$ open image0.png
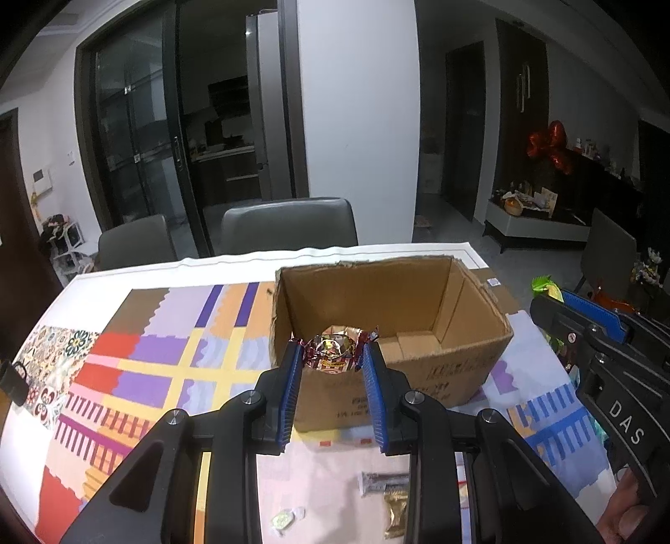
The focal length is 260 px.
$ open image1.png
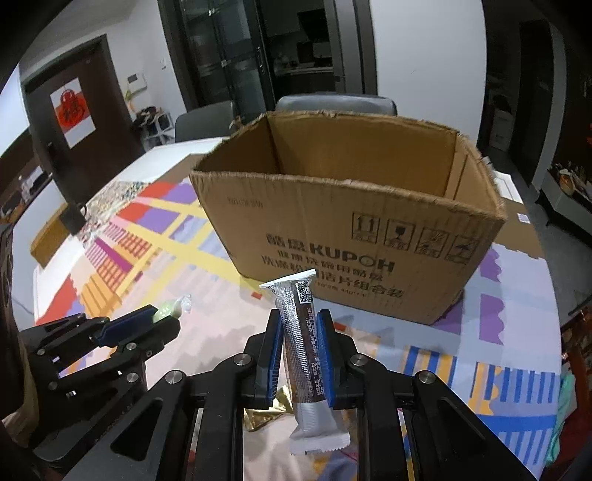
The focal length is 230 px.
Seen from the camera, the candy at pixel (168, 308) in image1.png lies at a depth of 15 centimeters.
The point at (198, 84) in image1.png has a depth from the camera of 139 centimeters.
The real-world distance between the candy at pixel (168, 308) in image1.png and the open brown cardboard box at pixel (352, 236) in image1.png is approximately 14 centimeters.
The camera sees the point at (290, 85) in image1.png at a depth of 271 centimeters.
